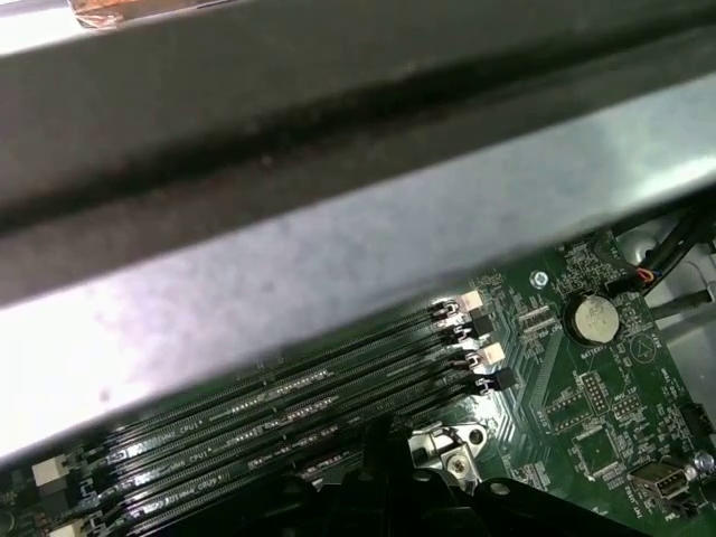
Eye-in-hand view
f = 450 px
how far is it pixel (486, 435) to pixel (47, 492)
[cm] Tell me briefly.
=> The distance of pixel (486, 435) from pixel (47, 492) is about 15.1 cm.
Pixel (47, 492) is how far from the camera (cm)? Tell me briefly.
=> Looking through the camera, pixel (47, 492) is about 13.4 cm away.
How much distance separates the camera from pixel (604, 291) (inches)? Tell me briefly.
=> Measured from the camera, pixel (604, 291) is 7.5 in away.
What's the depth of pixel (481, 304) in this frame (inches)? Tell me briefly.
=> The estimated depth of pixel (481, 304) from the camera is 6.6 in.
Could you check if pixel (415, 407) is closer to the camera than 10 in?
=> Yes
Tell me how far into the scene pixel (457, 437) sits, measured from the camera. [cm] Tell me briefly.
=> From the lens, pixel (457, 437) is about 17.0 cm away.
